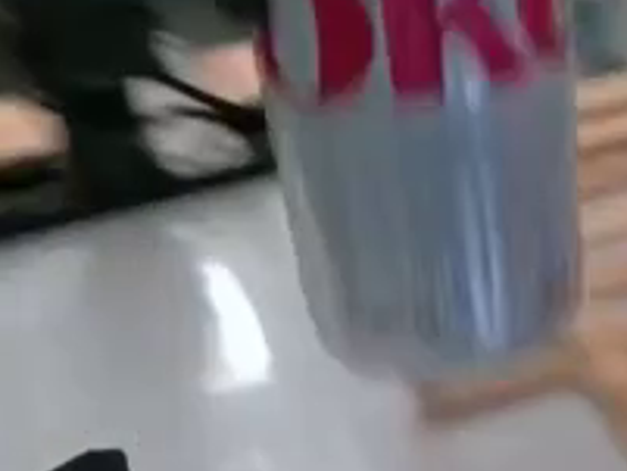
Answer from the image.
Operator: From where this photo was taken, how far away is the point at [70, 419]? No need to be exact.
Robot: 22 in
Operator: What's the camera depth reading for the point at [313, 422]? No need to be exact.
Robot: 21 in
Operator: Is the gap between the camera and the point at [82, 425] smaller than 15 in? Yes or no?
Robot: No
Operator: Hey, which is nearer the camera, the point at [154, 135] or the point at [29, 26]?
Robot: The point at [29, 26]
